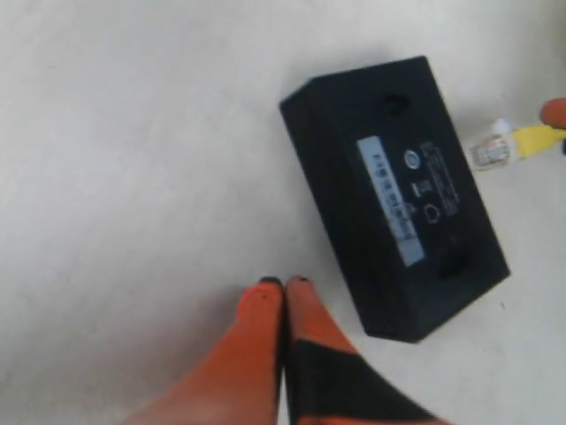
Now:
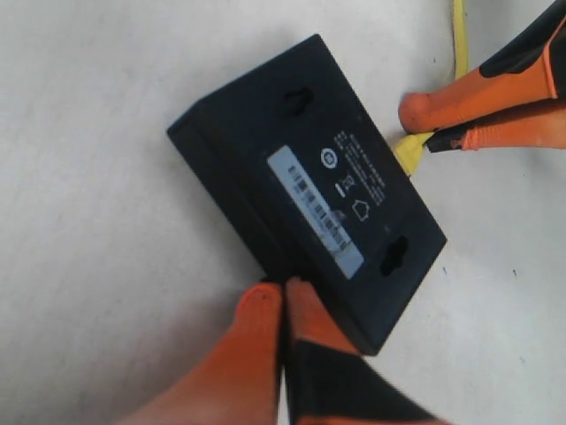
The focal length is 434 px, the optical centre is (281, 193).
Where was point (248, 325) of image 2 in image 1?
on the gripper
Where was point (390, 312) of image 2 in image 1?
moved
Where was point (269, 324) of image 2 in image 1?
on the gripper
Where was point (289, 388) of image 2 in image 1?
on the gripper
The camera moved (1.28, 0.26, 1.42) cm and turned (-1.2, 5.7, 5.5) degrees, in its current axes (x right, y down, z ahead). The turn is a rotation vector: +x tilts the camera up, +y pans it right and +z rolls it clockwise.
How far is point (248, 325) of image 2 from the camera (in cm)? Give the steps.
Match in image 1: it moves with the camera, so can't triangulate
Estimated depth ≈ 8.9 cm
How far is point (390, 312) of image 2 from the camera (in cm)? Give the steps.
Match in image 1: it moved, so can't triangulate
Estimated depth ≈ 12.5 cm
